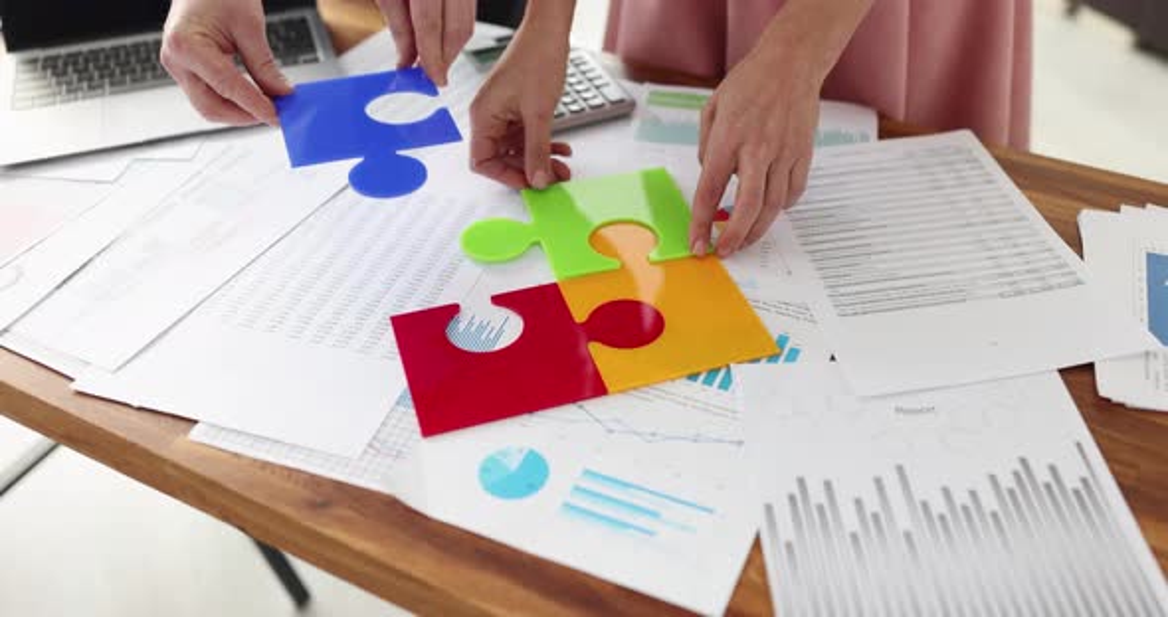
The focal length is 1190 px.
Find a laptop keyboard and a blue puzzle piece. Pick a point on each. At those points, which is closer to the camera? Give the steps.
Laptop keyboard: at (131, 68), depth ≈ 103.9 cm
Blue puzzle piece: at (359, 133), depth ≈ 91.6 cm
Comparison: 91.6 < 103.9
Closer to the camera: blue puzzle piece
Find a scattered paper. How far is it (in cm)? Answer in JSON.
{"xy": [309, 325], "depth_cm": 79.3}
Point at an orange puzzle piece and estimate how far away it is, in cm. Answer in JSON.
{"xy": [681, 305], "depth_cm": 79.9}
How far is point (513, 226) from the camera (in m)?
0.87
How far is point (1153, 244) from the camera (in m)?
0.84
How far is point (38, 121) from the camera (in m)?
0.98
